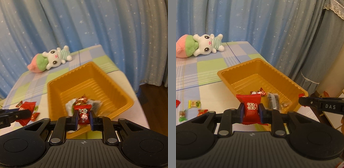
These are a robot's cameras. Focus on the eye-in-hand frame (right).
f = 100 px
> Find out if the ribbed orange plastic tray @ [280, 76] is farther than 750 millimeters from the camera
nope
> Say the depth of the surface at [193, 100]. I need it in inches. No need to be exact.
Roughly 11 inches from the viewpoint.
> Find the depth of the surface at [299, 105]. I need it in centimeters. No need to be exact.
27 centimeters from the camera.
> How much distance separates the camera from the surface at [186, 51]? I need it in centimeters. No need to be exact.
Around 38 centimeters.
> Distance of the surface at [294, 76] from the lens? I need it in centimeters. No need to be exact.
It's roughly 142 centimeters from the lens.
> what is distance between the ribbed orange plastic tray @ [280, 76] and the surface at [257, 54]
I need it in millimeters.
Looks like 274 millimeters.
